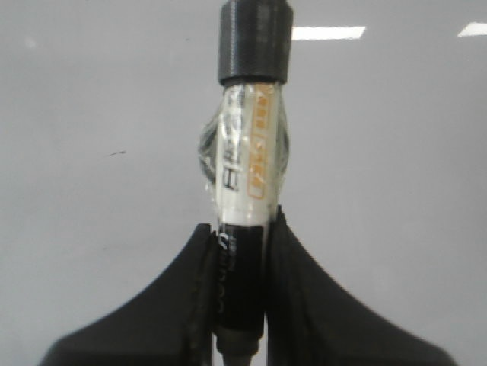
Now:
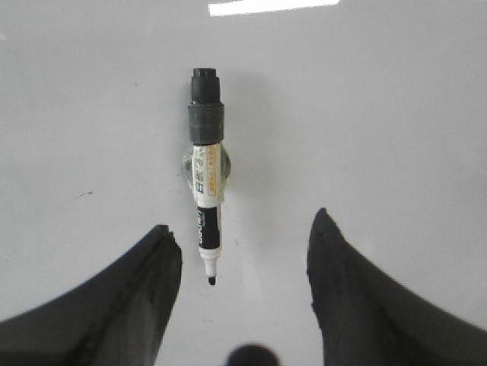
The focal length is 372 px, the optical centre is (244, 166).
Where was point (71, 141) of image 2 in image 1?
[111, 98]
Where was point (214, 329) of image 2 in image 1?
hidden
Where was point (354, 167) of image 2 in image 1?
[397, 155]
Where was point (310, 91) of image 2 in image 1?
[357, 69]
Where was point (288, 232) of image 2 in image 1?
[321, 220]
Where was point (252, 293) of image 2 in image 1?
hidden
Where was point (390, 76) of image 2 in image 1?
[440, 60]
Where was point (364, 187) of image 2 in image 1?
[405, 178]
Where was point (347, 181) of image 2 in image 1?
[387, 169]
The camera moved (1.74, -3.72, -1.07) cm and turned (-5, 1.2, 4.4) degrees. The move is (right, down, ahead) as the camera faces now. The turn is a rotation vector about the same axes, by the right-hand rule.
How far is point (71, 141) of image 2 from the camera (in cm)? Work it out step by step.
Same point in image 1: (111, 98)
Lens distortion: small
Corrected for the turn = (111, 98) rotated by (5, -1.2, -4.4) degrees = (93, 74)
Shift in y = 74 - 141 = -67 px
Pixels from centre = 74 - 166 = -92 px
Depth = (focal length * move down - pixels from centre * move ahead) / shift = (372 * (-3.72) - (-92) * (-1.07)) / (-67) = (-1383.84 - 98.44) / (-67) = -1482.28 / (-67) = 22.1 cm
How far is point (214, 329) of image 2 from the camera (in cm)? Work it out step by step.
Same point in image 1: hidden, so can't triangulate
Depth ≈ 29.1 cm
